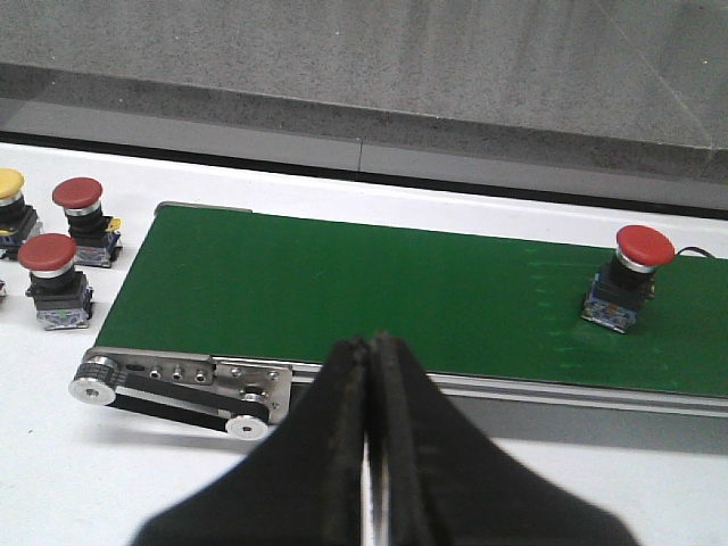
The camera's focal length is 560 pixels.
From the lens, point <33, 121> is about 616 mm away.
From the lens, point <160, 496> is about 360 mm away.
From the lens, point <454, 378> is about 374 mm away.
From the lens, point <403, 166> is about 635 mm away.
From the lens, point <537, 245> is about 482 mm away.
